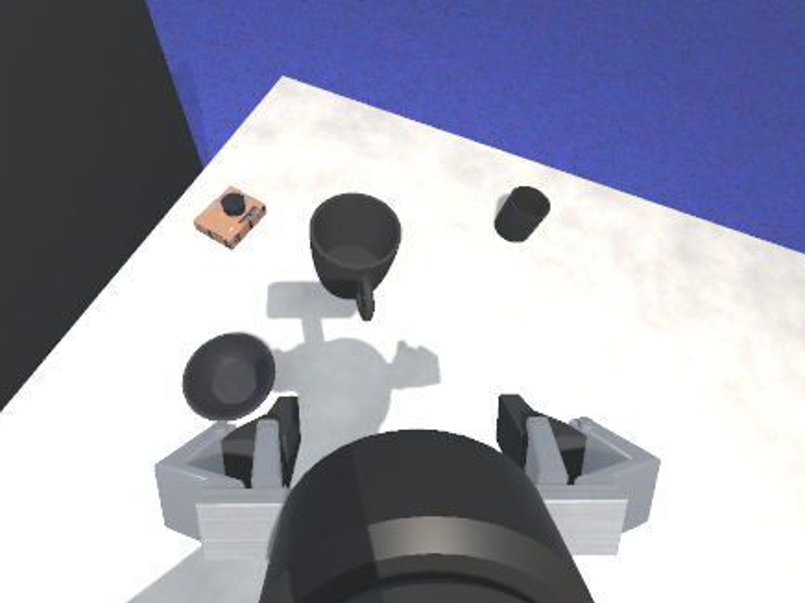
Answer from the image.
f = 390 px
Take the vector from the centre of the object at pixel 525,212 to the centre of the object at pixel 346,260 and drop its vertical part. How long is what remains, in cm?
24.4 cm.
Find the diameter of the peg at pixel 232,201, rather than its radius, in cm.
2.8 cm.
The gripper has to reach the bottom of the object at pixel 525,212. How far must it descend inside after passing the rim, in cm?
5.5 cm.
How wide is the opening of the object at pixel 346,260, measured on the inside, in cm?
8.9 cm.
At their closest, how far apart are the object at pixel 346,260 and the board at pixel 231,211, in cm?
9.4 cm.
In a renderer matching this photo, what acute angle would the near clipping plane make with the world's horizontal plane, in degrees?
28 degrees.
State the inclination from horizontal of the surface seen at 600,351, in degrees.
0 degrees.
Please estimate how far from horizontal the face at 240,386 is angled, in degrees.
0 degrees.
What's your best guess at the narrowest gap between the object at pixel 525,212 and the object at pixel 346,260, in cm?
16.9 cm.
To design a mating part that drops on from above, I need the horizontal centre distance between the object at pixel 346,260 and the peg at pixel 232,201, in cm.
16.5 cm.
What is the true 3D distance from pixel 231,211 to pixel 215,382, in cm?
20.2 cm.
